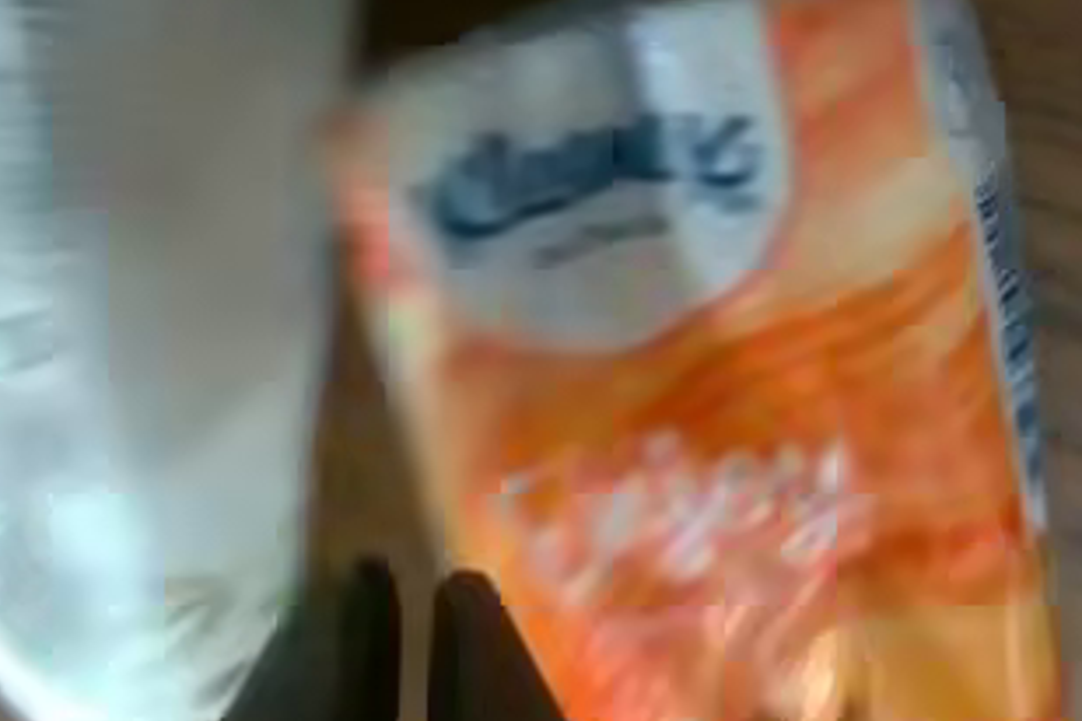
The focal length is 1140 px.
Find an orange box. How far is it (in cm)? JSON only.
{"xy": [674, 187], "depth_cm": 9.4}
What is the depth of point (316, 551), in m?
0.157
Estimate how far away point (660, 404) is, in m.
0.099
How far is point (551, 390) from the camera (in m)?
0.101
